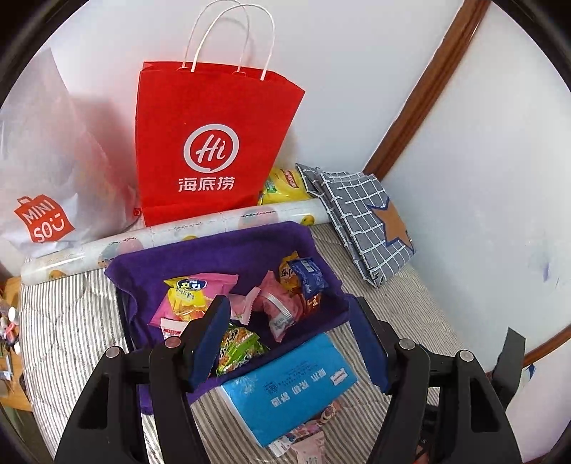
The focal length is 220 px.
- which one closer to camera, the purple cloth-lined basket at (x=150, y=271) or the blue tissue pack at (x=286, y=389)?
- The blue tissue pack.
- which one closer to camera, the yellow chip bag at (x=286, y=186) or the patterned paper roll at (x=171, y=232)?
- The patterned paper roll.
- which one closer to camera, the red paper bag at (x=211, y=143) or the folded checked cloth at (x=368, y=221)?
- The red paper bag.
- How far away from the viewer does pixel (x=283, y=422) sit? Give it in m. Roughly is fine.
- 0.18 metres.
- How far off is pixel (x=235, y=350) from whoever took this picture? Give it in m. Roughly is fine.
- 0.22 metres.
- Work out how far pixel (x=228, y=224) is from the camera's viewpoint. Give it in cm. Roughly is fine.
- 36 centimetres.
